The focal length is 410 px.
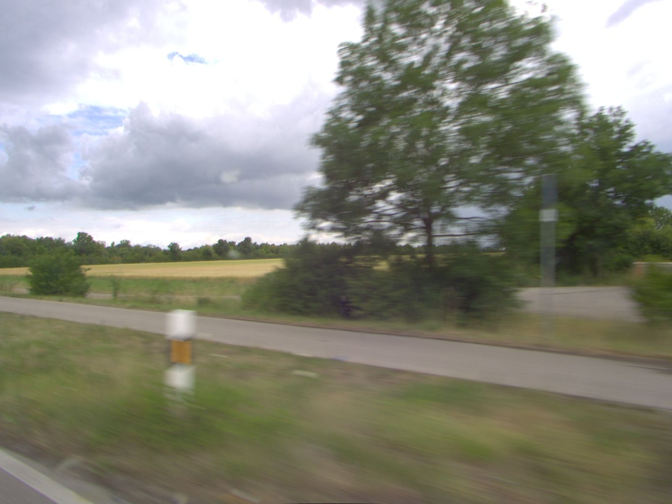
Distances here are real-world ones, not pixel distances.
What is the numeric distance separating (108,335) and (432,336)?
6111 millimetres

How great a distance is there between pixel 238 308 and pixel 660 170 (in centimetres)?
2083

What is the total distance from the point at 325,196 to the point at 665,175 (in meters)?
21.2

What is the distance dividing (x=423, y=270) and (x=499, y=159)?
3304 mm

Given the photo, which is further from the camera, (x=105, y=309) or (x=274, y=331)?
(x=105, y=309)

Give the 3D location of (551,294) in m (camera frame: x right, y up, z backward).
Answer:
(9.46, -1.80, -18.23)

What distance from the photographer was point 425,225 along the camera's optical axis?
11556 mm

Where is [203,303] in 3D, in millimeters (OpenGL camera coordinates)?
(-4318, -1615, -13294)

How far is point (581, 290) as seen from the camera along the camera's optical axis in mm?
19563

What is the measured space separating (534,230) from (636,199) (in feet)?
55.9

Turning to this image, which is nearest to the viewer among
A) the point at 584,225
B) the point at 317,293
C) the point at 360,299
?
the point at 360,299

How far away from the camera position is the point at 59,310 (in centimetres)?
1231

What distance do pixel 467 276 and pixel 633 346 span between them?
10.4 feet

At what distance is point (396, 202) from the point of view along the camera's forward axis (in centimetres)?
1194

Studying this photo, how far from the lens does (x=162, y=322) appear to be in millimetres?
10092

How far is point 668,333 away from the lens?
7.43m

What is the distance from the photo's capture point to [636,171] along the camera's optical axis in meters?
20.0

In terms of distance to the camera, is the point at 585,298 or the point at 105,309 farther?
the point at 585,298

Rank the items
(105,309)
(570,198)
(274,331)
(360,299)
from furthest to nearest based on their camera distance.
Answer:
(570,198)
(105,309)
(360,299)
(274,331)

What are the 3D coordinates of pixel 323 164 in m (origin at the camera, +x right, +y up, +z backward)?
(-0.27, 1.78, -8.71)

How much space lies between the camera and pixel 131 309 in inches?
501

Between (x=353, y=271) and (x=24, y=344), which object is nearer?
(x=24, y=344)

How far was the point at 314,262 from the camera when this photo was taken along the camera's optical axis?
11863 mm
